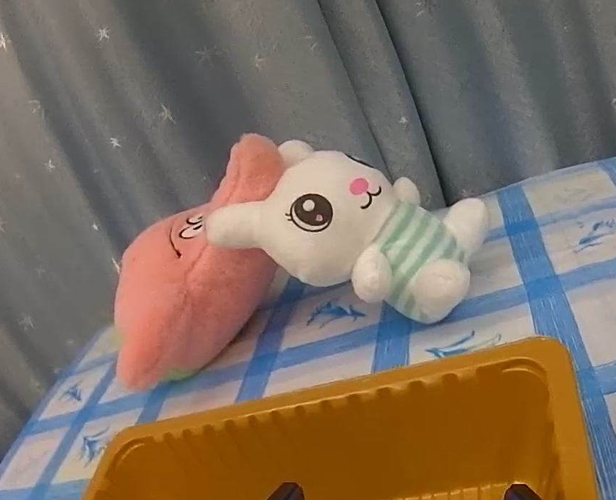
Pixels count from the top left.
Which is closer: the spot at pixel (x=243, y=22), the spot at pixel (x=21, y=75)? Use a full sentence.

Weighing the spot at pixel (x=243, y=22) against the spot at pixel (x=21, y=75) for camera distance, the nearer is the spot at pixel (x=243, y=22).

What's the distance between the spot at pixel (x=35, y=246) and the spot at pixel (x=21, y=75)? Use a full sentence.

The Euclidean distance from the spot at pixel (x=35, y=246) to the spot at pixel (x=21, y=75) measures 10.3 in.

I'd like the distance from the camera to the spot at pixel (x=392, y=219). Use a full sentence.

The distance between the lens and the spot at pixel (x=392, y=219) is 14.6 in.

